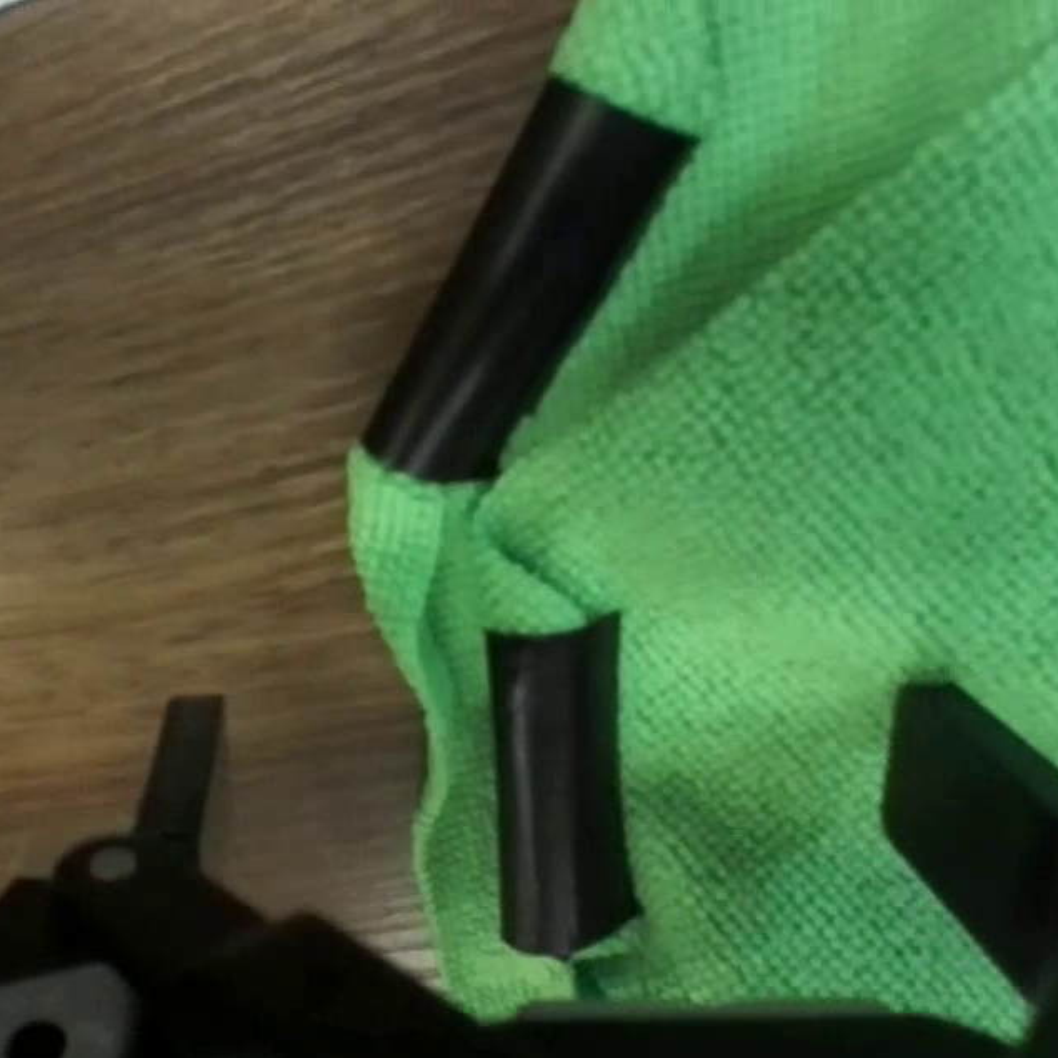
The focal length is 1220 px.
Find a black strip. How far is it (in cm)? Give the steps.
Pixel: (597, 160)
Opposite edges: (428, 478), (622, 111)
Size in the image = √((622 − 428)² + (478 − 111)²) = 415 px
Real size ≈ 4.7 cm
Depth = focal length × real size / size in the image = 1220 × 4.7 / 415 = 13.8 cm
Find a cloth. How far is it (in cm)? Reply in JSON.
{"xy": [975, 427], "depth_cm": 14.3}
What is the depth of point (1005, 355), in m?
0.14
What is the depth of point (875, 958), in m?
0.17
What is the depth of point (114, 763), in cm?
19.5
